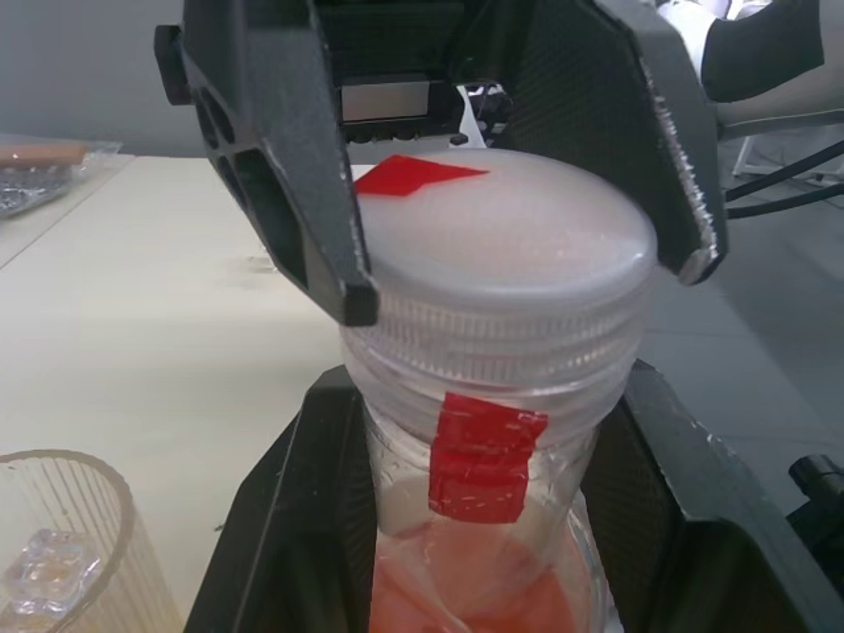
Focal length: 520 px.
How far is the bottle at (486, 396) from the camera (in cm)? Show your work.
True span ≈ 3.0 cm
Edges: (354, 382), (610, 411)
Span in the image = √((610 − 354)² + (411 − 382)²) = 258 px
Depth = focal length × true span ÷ span in the image = 520 × 3.0 ÷ 258 = 6.0 cm
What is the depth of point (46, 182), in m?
0.485
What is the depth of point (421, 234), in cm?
5.8
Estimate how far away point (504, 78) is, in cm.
10.3
